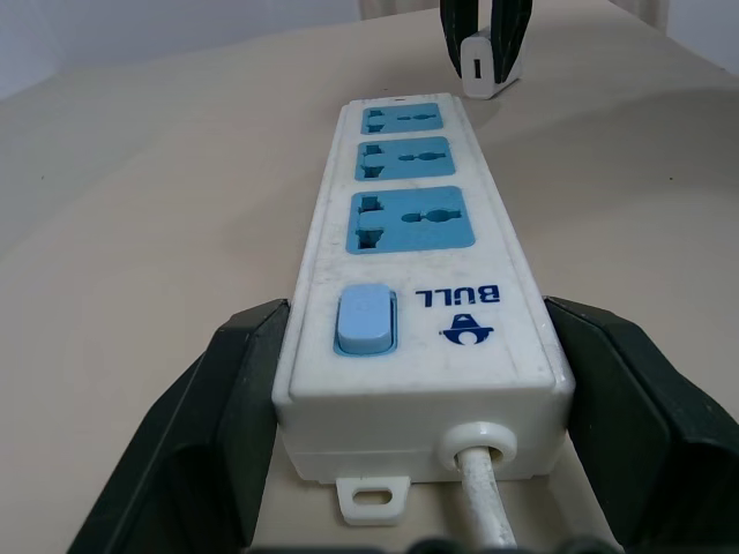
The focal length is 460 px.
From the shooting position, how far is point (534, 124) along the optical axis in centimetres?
23.4

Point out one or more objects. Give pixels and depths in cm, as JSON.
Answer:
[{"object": "blue switch", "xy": [364, 320], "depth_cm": 8.8}]

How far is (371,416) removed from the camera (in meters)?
0.08

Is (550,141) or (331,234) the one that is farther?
(550,141)

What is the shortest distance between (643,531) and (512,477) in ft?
0.10

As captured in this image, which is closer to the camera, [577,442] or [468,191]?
[577,442]

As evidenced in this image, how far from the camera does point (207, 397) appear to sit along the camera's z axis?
0.214 feet

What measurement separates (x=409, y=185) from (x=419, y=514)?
0.09 m

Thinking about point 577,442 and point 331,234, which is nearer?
point 577,442

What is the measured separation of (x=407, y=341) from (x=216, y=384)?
0.04 metres

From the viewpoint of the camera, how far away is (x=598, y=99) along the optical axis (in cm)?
24.8

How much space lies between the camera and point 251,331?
0.08m

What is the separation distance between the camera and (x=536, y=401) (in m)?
0.08

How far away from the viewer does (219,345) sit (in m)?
0.07

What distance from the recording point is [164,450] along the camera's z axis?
0.199ft

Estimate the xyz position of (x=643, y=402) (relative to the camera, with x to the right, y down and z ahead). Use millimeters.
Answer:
(38, 17, 63)

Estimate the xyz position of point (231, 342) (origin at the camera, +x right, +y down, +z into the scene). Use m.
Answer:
(-0.023, 0.011, 0.076)

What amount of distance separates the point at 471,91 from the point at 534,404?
9.15 inches
